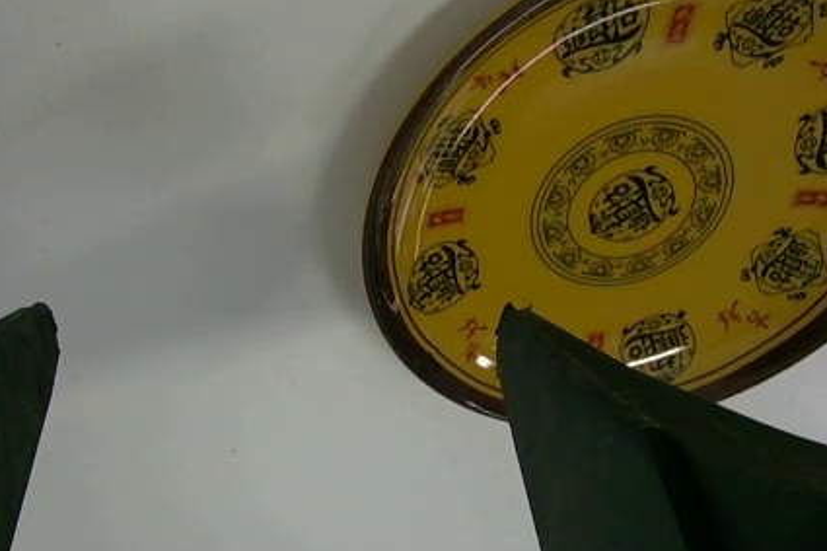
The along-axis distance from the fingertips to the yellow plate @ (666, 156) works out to 6 cm.
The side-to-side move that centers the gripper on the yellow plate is 10 cm to the right.
